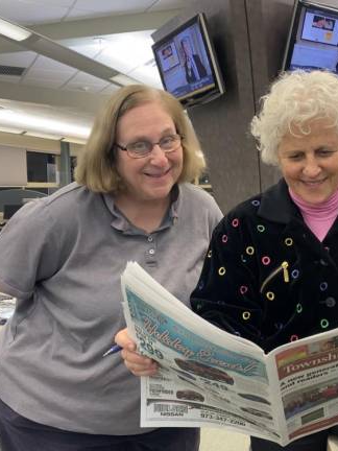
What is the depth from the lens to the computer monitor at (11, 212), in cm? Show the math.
Opposite edges: (3, 205), (22, 205)
True span parallel to the image plane ≈ 29.9 cm
Apparent span = 22 - 3 = 19 px
Focal length ≈ 470 px
Distance from the camera = focal length × true span / apparent span = 470 × 29.9 / 19 = 739.6 cm
